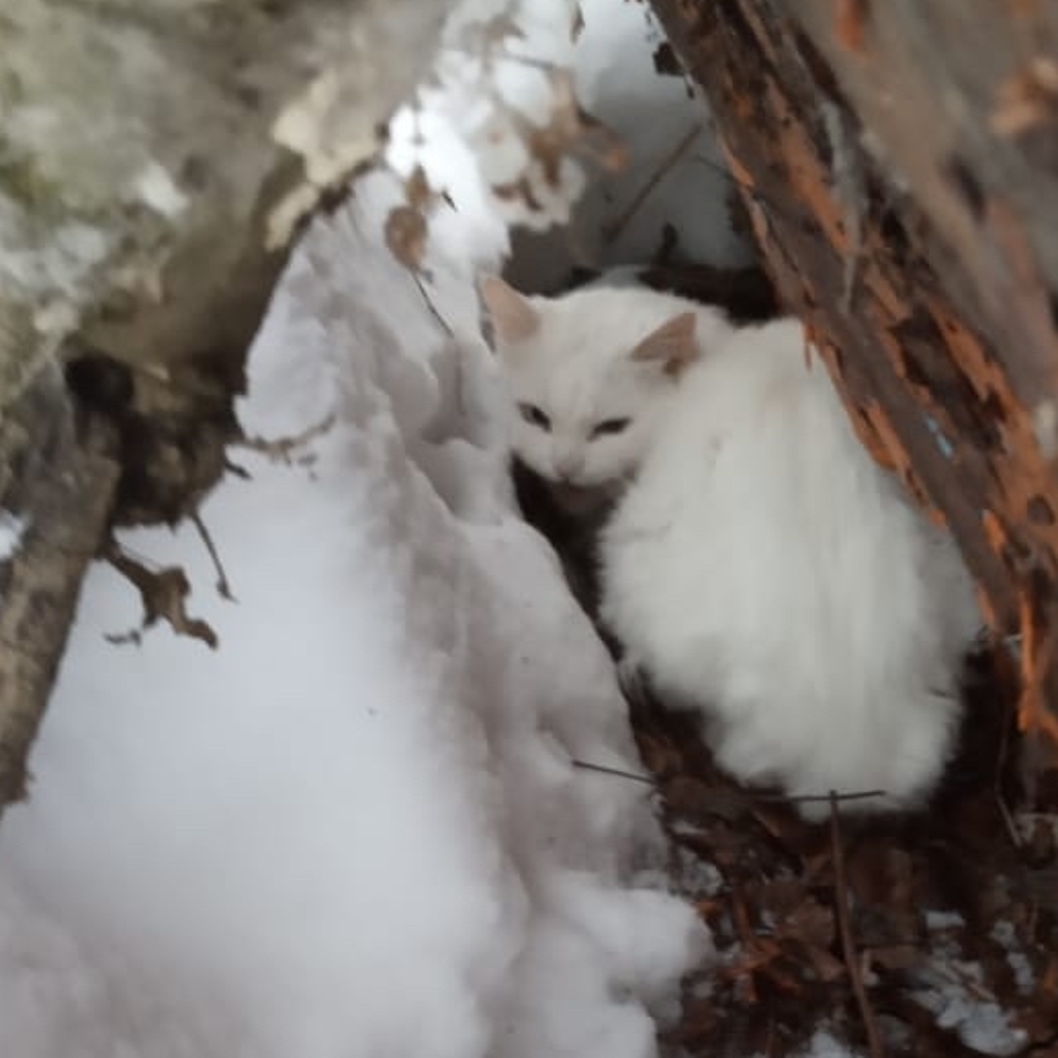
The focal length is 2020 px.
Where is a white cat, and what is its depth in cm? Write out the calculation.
Position in the image: (745, 539)
Opposite edges: (500, 279), (934, 782)
Size in pixels = sqrt((934 - 500)^2 + (782 - 279)^2) = 664 px
Physical size ≈ 29.6 cm
Depth = focal length * physical size / size in pixels = 2020 * 29.6 / 664 = 90.0 cm
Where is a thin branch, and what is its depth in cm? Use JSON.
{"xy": [852, 948], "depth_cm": 87.6}
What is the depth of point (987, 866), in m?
0.914
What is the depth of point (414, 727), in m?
0.714
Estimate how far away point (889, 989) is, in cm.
88.1
